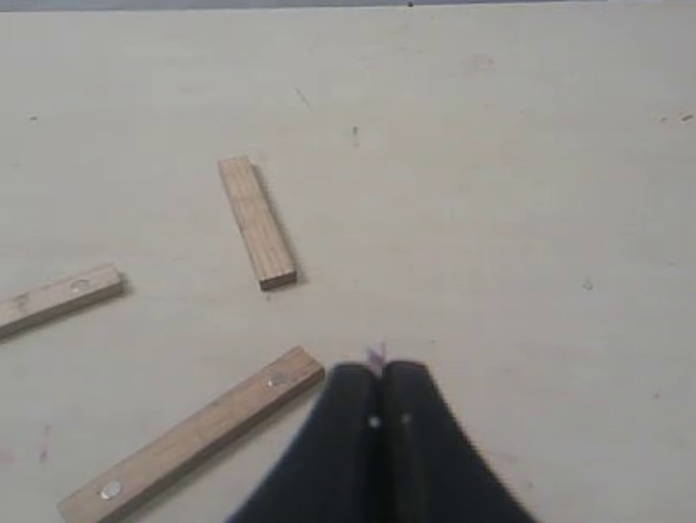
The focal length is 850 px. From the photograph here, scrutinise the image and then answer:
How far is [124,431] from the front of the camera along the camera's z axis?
354mm

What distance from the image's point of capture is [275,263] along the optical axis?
423 millimetres

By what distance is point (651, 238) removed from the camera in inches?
16.41

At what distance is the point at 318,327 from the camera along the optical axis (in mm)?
389

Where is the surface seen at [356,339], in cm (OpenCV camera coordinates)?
(0.4, 3.4, 38.1)

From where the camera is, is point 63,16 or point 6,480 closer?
point 6,480

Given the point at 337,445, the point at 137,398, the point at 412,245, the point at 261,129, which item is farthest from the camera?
the point at 261,129

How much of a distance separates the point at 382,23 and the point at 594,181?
0.812 feet

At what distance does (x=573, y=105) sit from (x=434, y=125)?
0.088m

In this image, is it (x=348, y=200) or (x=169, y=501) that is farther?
(x=348, y=200)

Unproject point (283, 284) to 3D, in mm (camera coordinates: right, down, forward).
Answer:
(-31, 11, 414)

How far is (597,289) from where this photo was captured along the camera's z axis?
0.393 metres

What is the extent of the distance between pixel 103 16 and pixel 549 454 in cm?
51.9

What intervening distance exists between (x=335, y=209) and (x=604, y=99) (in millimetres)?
193

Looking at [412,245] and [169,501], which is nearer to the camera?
[169,501]

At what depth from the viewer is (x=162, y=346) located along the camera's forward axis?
0.389m

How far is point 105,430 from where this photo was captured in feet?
1.168

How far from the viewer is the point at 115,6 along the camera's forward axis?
2.806 feet

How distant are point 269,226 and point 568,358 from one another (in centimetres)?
17.0

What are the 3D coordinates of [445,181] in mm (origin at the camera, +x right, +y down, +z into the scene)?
(54, -44, 469)

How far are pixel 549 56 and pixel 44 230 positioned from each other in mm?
340

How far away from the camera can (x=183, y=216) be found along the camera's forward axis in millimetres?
464

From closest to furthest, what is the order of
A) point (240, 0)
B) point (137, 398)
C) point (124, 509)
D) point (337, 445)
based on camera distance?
point (337, 445), point (124, 509), point (137, 398), point (240, 0)
